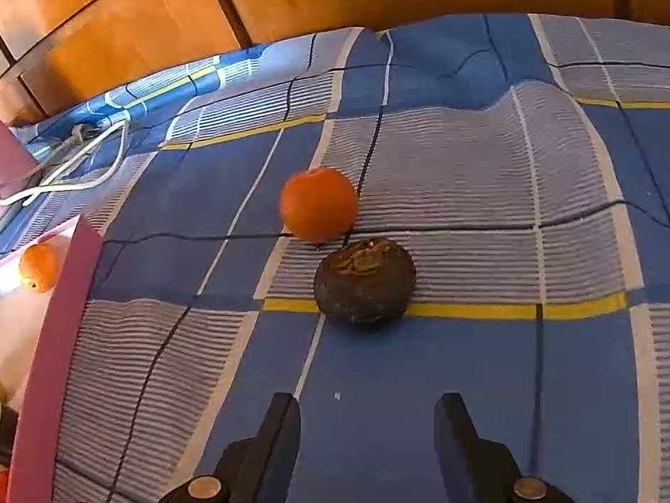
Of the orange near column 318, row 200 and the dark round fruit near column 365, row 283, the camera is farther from the orange.
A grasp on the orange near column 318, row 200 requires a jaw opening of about 39 mm.
